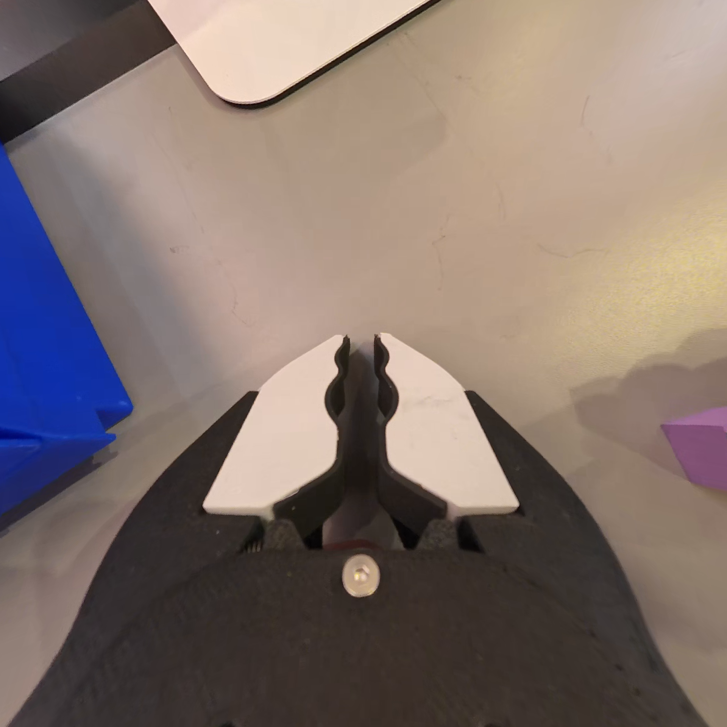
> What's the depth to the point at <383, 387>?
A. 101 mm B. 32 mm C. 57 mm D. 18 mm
A. 101 mm
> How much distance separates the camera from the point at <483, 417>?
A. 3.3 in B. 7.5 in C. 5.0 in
A. 3.3 in
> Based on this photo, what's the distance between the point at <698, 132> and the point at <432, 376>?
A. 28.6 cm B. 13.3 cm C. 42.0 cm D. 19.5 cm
D. 19.5 cm
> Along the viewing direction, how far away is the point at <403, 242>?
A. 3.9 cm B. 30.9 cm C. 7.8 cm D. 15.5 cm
D. 15.5 cm
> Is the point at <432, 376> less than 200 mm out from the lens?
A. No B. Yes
B. Yes
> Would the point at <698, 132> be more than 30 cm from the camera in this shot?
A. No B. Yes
A. No
